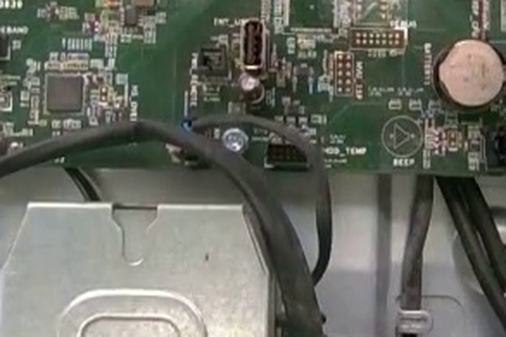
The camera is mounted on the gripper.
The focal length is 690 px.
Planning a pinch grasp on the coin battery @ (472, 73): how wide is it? 2.1 centimeters
